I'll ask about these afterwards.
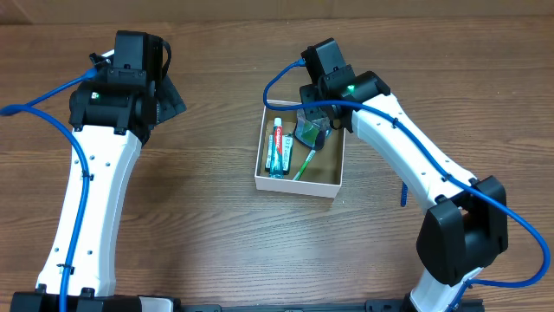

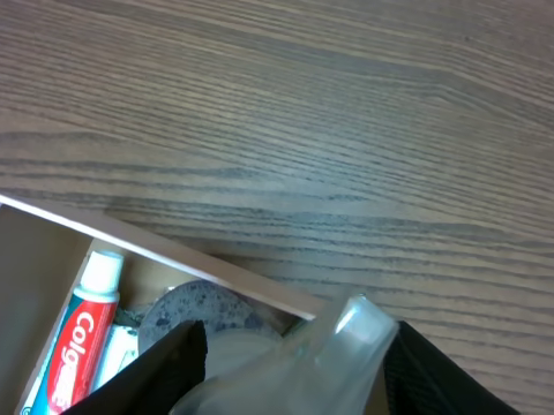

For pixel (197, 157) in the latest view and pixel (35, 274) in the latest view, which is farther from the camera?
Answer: pixel (197, 157) in the latest view
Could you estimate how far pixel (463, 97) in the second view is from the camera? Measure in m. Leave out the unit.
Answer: 0.26
